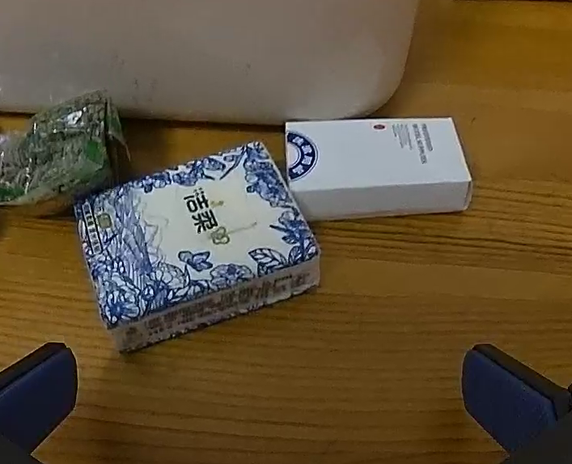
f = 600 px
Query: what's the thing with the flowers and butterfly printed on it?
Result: it looks like a pack of tissues.
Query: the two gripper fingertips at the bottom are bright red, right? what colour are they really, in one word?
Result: blue
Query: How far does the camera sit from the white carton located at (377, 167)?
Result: Somewhere near 19.3cm.
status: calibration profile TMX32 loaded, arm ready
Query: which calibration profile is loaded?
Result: the loaded calibration profile is TMX32.
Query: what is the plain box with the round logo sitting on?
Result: it's sitting on a wooden surface.
